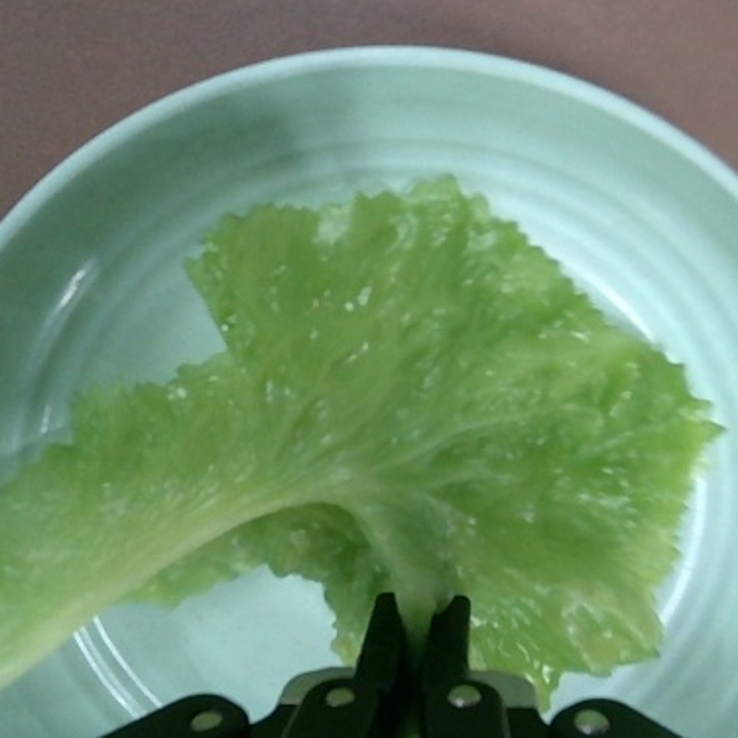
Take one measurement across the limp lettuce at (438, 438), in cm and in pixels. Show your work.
True span ≈ 13.7 cm
Endpoints: (47, 446), (714, 433)
Apparent span = √((714 - 47)² + (446 - 433)²) = 667 px
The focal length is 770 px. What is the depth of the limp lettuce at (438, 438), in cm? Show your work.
Depth = focal length · true span / apparent span = 770 · 13.7 / 667 = 15.8 cm
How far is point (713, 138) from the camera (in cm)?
16.5
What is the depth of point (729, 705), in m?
0.181
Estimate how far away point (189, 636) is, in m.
0.175
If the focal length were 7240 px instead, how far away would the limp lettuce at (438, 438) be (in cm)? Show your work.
Depth = focal length · true span / apparent span = 7240 · 13.7 / 667 = 148.7 cm
